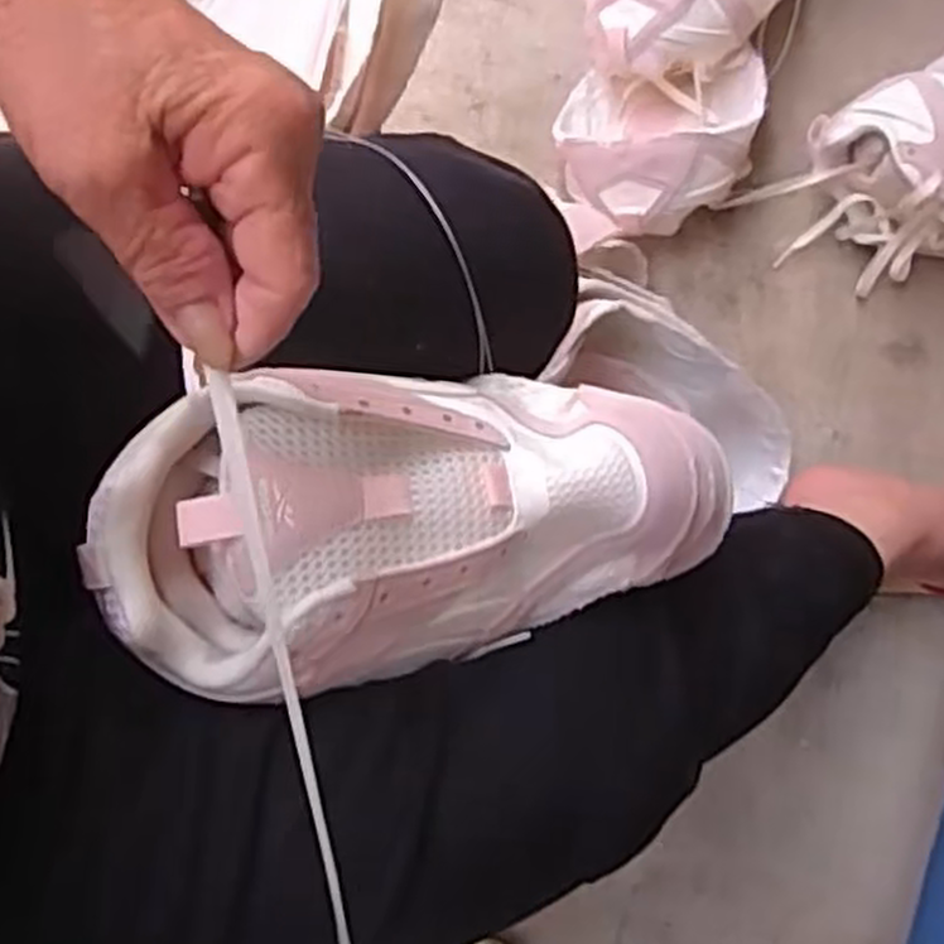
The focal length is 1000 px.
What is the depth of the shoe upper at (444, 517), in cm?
38.8
